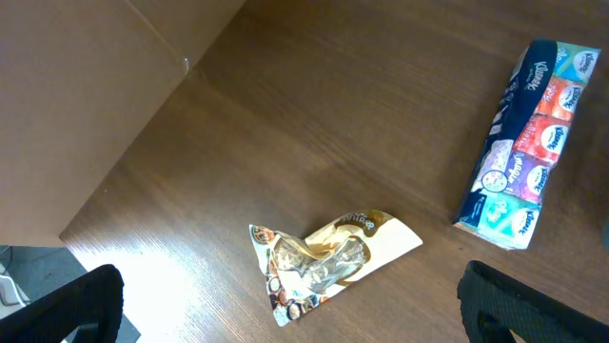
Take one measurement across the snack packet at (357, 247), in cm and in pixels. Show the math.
Real span ≈ 20.0 cm
Endpoints: (265, 276), (413, 231)
Apparent span = √((413 - 265)² + (276 - 231)²) = 155 px
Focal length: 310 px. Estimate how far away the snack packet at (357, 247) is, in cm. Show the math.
Depth = focal length · real span / apparent span = 310 · 20.0 / 155 = 40.0 cm
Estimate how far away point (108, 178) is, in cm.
56.4
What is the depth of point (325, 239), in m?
0.398
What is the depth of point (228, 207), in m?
0.492
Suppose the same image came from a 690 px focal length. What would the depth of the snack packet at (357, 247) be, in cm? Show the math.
Depth = focal length · real span / apparent span = 690 · 20.0 / 155 = 89.0 cm
